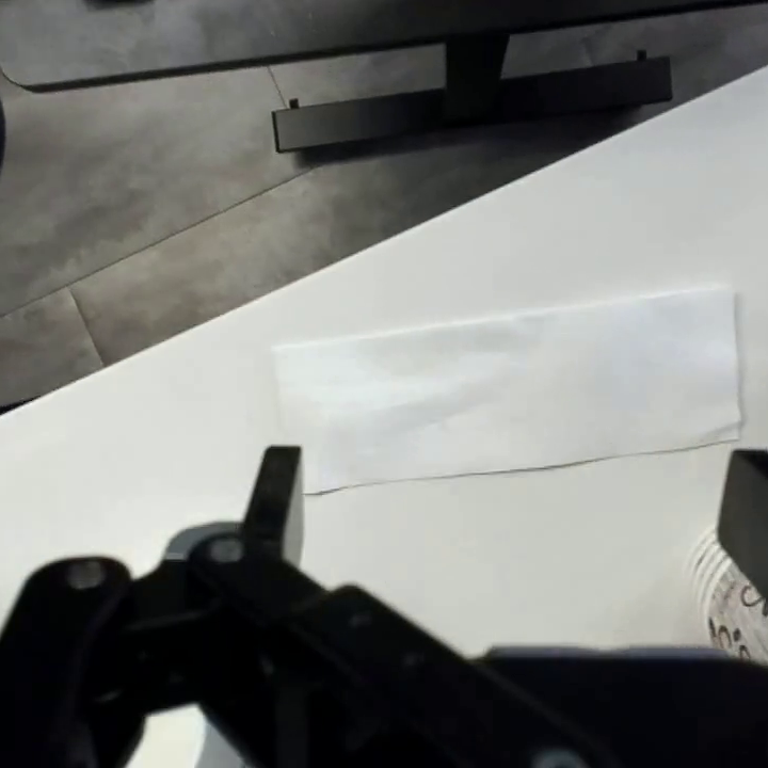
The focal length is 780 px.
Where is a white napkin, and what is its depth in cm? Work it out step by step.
Pixel: (548, 387)
Edges: (285, 422), (737, 363)
Span in pixels = sqrt((737 - 285)**2 + (422 - 363)**2) = 456 px
Physical span ~ 23.7 cm
Depth = focal length * physical span / span in pixels = 780 * 23.7 / 456 = 40.5 cm
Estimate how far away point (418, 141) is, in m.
1.284
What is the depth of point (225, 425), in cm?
43.6
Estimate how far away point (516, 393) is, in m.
0.413
